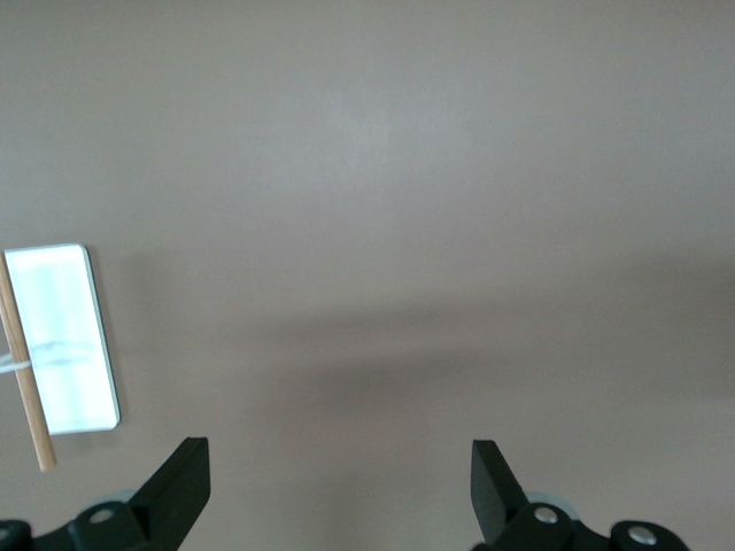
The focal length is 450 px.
Q: From this vantage point, how far off is point 484,61?
A: 19.8 inches.
Q: how far away is point 504,77 from the camera in this shot
A: 19.9 inches.
Q: What's the range from the camera to point 420,158?
A: 20.5 inches.
Q: please estimate depth for point 217,161
A: 20.8 inches.
Q: Give me the range from the camera to point 79,41.
A: 20.1 inches.
